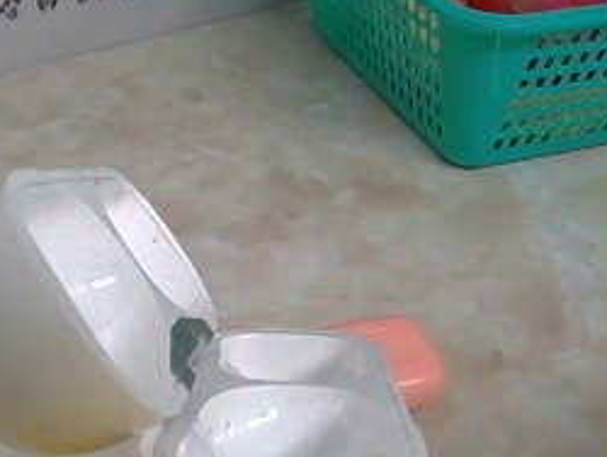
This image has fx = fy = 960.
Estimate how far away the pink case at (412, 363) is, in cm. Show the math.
Real span ≈ 4.1 cm
Edges: (372, 319), (441, 395)
Span in pixels = √((441 - 372)² + (395 - 319)²) = 103 px
Distance = focal length · real span / span in pixels = 960 · 4.1 / 103 = 38.2 cm
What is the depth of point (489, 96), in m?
0.479
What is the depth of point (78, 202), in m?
0.087
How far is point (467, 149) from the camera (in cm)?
51.3
